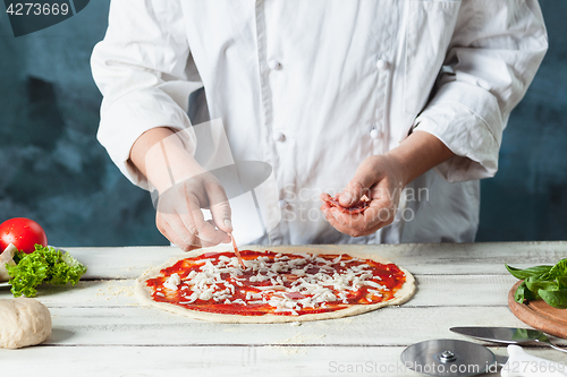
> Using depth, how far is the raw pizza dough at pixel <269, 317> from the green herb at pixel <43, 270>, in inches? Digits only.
10.8
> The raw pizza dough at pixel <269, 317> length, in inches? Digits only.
12.6
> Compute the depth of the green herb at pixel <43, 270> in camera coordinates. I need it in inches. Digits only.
35.8
